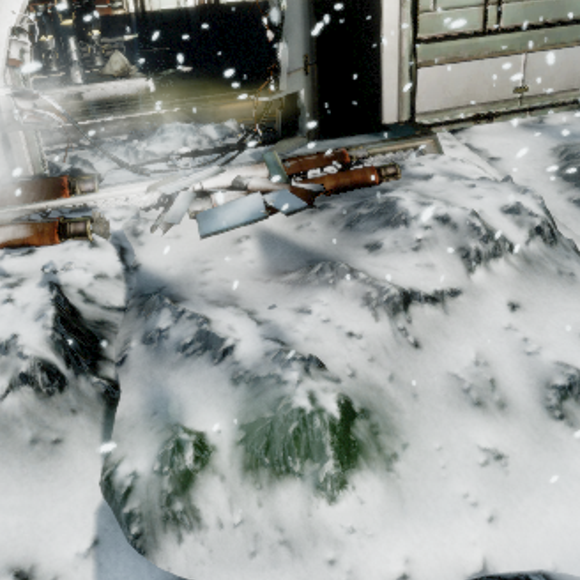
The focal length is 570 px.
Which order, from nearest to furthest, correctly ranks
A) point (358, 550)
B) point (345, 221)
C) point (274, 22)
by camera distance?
1. point (358, 550)
2. point (345, 221)
3. point (274, 22)

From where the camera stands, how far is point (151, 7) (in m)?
13.7

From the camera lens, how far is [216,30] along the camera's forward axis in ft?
47.7

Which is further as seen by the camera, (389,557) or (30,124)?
(30,124)

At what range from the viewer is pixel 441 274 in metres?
5.36

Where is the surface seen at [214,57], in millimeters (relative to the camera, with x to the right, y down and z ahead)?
(-2054, -6356, 14470)

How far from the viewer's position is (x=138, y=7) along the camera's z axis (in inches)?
537

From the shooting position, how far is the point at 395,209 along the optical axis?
19.0 ft

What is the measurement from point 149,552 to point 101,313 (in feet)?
6.97

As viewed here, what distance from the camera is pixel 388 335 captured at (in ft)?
16.1

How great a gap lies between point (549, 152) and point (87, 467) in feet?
22.8

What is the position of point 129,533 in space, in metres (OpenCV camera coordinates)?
(-1.06, 1.54, 3.99)

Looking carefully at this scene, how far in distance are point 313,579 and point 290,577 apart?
0.14 meters

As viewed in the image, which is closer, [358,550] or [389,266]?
[358,550]

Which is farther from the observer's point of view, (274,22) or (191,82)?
(191,82)

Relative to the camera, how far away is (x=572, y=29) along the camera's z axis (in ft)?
27.6

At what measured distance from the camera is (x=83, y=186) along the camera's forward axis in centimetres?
674

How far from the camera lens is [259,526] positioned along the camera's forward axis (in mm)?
4070

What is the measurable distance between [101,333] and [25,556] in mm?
1839

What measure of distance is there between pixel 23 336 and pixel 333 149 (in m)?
4.81

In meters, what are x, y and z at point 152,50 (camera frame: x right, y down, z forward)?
(-3.52, -6.14, 13.45)

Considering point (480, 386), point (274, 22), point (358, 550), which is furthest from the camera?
point (274, 22)

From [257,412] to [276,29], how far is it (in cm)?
500
